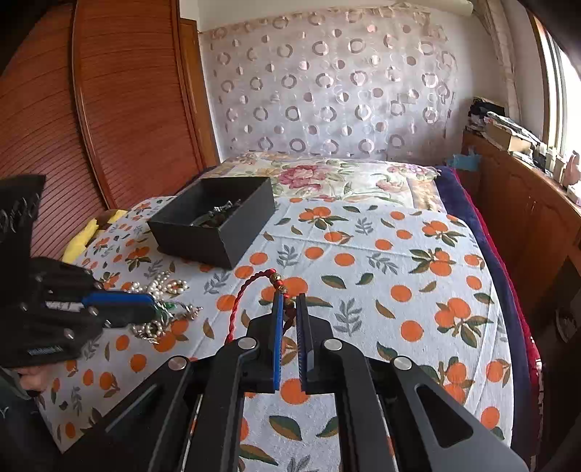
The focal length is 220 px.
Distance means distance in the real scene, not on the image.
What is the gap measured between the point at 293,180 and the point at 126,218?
84.3cm

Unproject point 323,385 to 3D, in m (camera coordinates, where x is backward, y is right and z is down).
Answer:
(-0.066, 0.012, 0.049)

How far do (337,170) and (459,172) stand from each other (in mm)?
1024

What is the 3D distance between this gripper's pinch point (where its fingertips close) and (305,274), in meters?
0.097

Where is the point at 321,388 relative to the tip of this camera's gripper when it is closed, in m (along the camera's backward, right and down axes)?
(0.063, 0.010, 0.014)

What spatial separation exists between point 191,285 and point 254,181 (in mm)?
164

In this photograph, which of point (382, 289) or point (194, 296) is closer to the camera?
point (382, 289)

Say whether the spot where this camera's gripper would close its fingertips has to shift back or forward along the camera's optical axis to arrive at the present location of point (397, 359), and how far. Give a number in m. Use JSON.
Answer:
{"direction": "back", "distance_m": 0.063}

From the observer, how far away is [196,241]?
229mm

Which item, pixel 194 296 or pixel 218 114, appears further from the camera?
pixel 218 114

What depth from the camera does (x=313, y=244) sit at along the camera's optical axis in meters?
0.261

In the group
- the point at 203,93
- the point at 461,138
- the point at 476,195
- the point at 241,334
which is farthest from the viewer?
the point at 203,93

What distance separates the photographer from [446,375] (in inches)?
4.61

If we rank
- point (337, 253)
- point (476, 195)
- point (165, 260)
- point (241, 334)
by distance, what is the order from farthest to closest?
point (476, 195) > point (165, 260) > point (337, 253) > point (241, 334)

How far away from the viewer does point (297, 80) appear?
1.604 m

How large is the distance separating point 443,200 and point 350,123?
1.264 meters

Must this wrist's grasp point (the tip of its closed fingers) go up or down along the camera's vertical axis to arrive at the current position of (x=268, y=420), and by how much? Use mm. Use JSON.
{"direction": "down", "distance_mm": 84}

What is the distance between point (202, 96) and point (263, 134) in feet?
2.623

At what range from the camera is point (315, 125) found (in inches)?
72.89

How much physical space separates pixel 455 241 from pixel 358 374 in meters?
0.257

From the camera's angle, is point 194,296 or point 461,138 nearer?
point 194,296

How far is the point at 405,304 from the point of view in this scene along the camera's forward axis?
7.03 inches

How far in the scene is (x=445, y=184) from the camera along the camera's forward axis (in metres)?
0.927

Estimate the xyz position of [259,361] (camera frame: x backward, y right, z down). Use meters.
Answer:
(-0.073, -0.011, 0.042)

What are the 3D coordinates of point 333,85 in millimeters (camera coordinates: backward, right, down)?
(-1555, 386, -1389)

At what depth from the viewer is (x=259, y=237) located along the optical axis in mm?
284

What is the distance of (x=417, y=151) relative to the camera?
1654 millimetres
